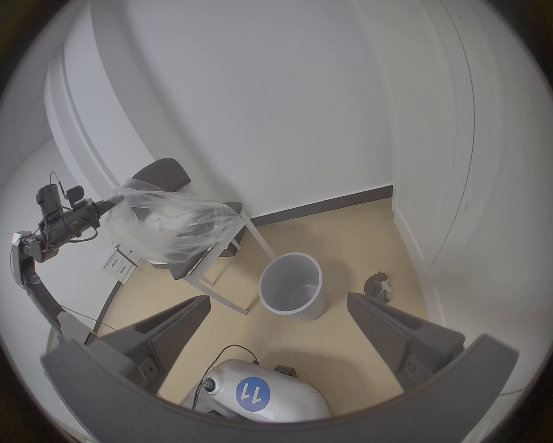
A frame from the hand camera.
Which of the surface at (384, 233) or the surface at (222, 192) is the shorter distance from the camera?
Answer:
the surface at (384, 233)
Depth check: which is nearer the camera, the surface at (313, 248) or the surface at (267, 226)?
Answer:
the surface at (313, 248)
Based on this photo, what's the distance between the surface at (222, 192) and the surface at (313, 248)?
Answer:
approximately 29.1 inches
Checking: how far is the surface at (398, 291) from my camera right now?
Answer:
approximately 18.5 inches
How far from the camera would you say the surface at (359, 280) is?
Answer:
approximately 23.1 inches
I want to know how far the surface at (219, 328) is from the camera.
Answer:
approximately 26.7 inches
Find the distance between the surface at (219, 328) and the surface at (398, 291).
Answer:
approximately 35.0 inches
